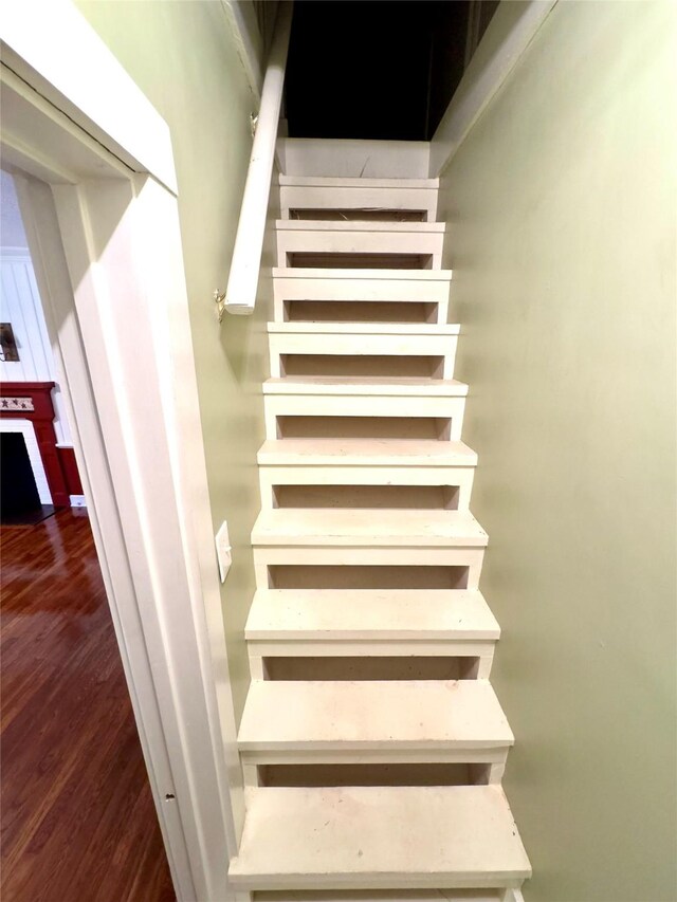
In camera coordinates, the stair tread seen at 379,839 has a depth of 41.5 inches.
Of the stair riser seen at 378,760 and the white outlet cover seen at 223,550, the one farther from the camera is the stair riser.
The camera is separated from the spot at pixel 207,755 by 35.4 inches.
